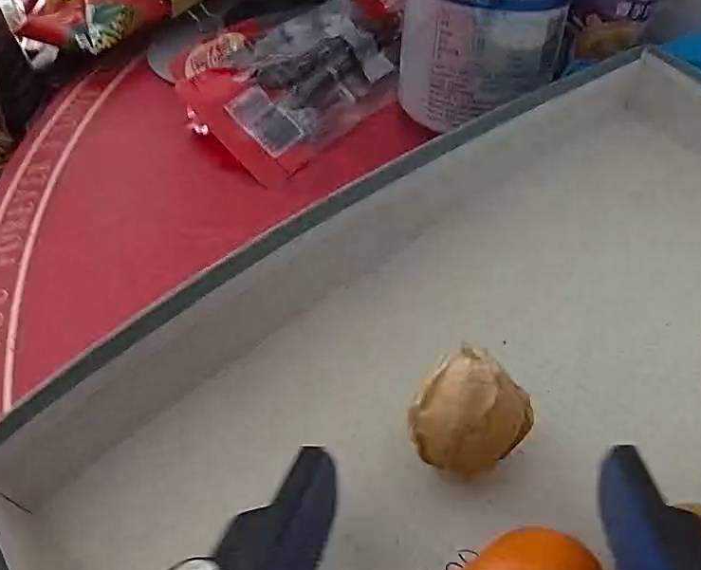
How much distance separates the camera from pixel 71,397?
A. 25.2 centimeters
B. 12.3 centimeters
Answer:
B
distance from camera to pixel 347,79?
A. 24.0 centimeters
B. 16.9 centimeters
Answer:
A
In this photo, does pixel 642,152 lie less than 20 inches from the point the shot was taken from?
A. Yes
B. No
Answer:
A
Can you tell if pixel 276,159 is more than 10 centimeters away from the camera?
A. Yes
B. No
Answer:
A
